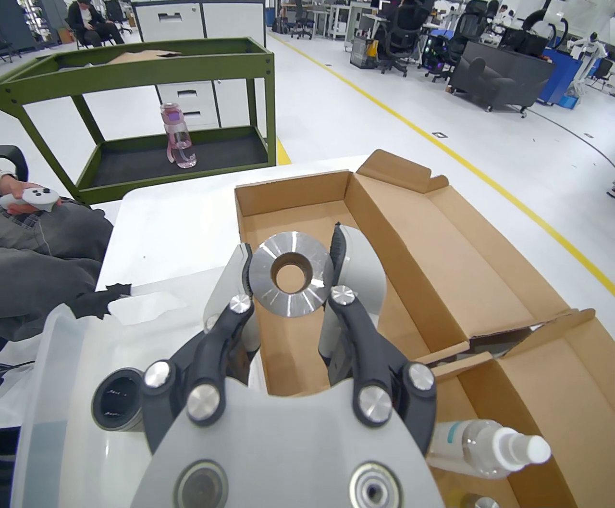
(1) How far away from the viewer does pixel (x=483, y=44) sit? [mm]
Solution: around 2337 mm
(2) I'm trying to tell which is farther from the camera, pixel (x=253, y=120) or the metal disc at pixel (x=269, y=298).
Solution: pixel (x=253, y=120)
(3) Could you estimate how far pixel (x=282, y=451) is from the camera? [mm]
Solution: around 49 mm
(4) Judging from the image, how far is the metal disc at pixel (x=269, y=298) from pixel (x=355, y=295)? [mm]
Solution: around 40 mm
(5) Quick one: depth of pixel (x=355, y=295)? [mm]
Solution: around 89 mm
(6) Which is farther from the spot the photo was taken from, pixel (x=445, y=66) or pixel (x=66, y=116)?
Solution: pixel (x=445, y=66)
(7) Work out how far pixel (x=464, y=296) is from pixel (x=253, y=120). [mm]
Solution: around 1052 mm
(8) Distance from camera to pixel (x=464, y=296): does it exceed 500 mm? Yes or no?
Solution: no
